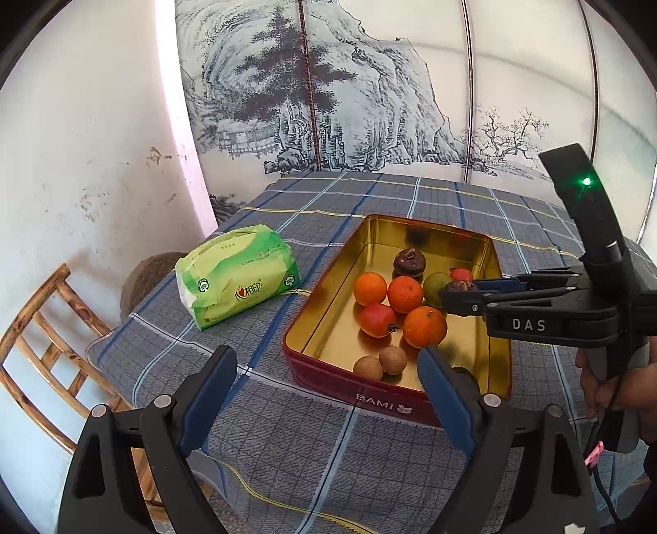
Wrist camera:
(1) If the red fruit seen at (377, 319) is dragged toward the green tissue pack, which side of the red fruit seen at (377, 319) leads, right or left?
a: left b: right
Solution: a
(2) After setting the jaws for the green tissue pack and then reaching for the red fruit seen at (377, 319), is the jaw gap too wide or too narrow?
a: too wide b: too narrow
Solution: a
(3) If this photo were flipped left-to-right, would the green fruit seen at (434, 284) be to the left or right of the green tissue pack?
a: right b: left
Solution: b
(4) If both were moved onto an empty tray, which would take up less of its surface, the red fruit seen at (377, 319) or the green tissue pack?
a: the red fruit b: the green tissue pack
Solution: a
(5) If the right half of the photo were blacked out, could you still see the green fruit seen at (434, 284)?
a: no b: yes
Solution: a
